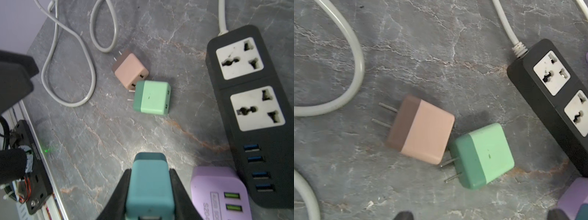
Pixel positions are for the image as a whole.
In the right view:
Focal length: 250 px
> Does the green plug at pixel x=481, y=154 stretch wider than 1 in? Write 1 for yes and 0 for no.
1
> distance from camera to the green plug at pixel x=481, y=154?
The distance from the camera to the green plug at pixel x=481, y=154 is 8.2 in.
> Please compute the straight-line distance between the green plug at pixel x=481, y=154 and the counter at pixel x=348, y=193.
Going straight from the green plug at pixel x=481, y=154 to the counter at pixel x=348, y=193 covers 4.2 in.
